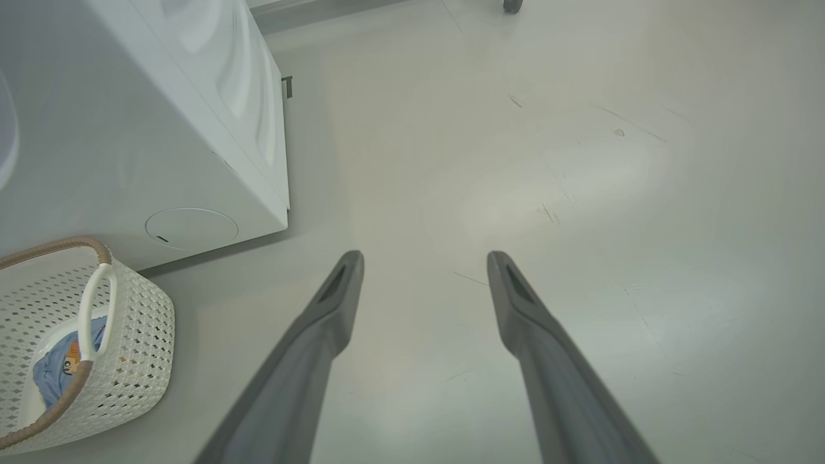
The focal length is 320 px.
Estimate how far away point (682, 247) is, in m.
0.44
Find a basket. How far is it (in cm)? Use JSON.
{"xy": [67, 285], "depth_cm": 42.5}
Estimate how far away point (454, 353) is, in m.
0.40
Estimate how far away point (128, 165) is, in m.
0.32
